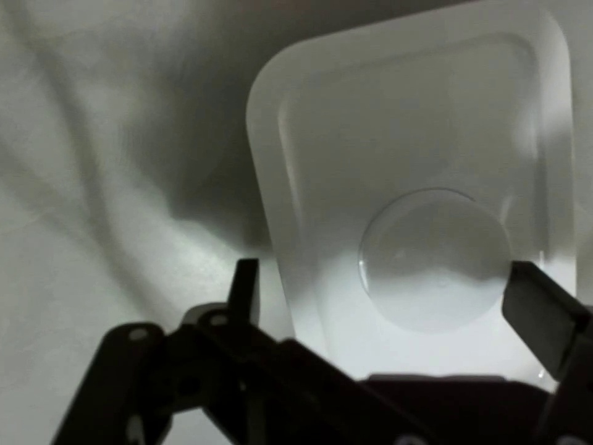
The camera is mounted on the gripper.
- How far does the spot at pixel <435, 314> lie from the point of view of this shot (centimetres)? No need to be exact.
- Its depth is about 16cm.
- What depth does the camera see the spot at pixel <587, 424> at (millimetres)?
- It's about 73mm away.
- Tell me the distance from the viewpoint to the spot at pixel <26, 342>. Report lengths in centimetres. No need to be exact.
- Its depth is about 19cm.
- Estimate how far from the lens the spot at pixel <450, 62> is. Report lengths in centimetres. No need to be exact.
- Its depth is about 16cm.
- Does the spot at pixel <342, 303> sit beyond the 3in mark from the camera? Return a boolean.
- True
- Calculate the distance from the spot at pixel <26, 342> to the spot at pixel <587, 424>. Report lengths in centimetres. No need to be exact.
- Around 20cm.
